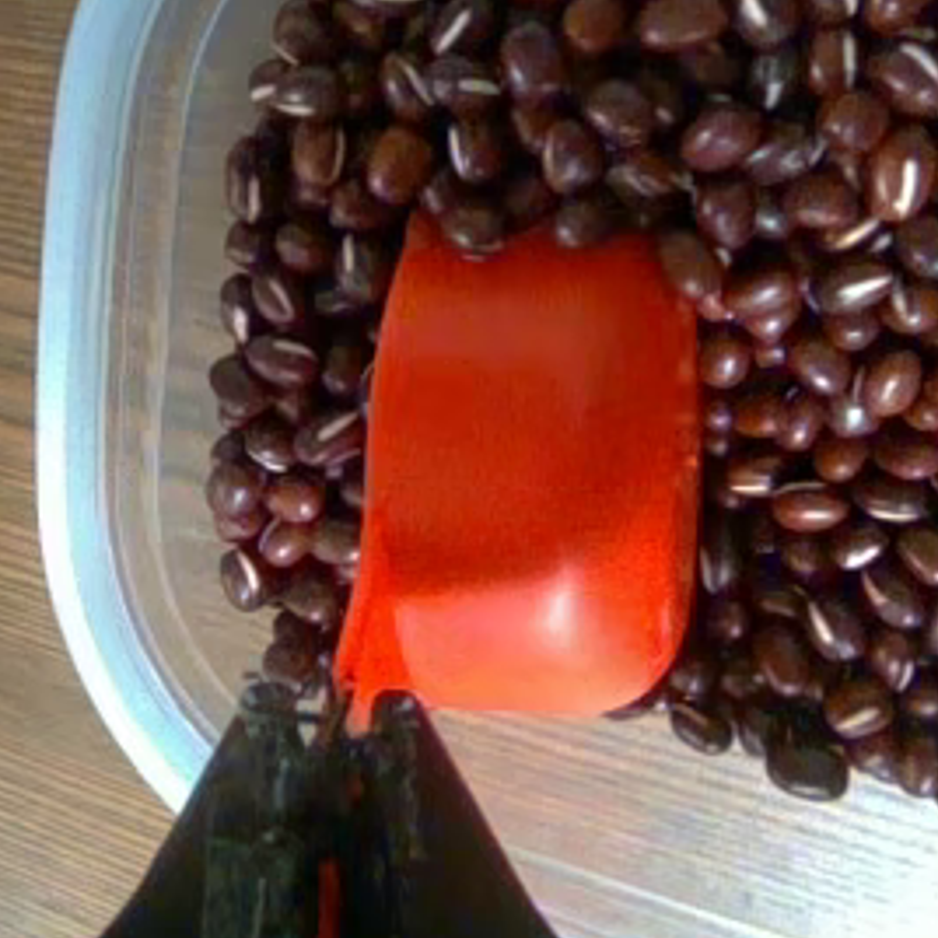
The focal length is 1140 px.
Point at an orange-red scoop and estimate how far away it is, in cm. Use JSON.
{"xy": [526, 537], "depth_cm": 10.6}
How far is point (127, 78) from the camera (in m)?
0.107
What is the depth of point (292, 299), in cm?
12.6
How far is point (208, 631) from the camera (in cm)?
12.9
